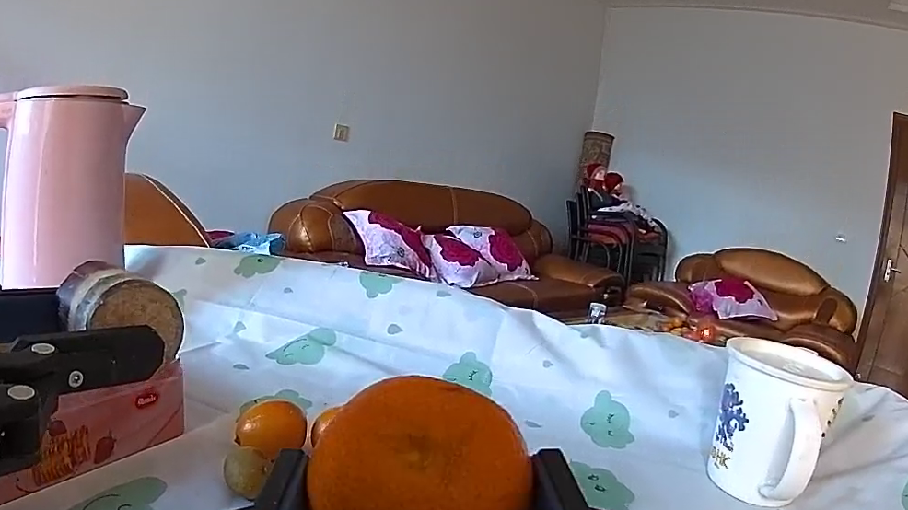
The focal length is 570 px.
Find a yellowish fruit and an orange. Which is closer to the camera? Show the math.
Yellowish fruit: at (247, 470), depth ≈ 26.6 cm
Orange: at (418, 484), depth ≈ 9.8 cm
Depths: 9.8 < 26.6
Answer: orange
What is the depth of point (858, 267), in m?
3.103
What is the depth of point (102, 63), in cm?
211.2
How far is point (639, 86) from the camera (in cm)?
425.6
